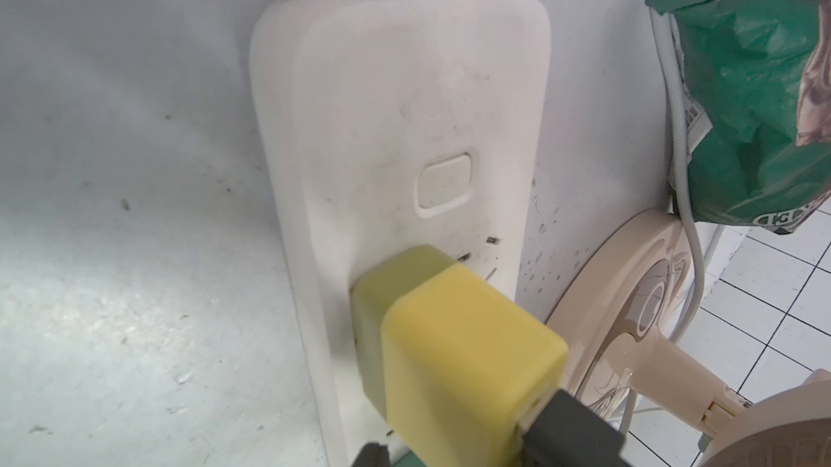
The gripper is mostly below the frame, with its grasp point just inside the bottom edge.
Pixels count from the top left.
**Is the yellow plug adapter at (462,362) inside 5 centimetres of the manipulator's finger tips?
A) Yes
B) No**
A)

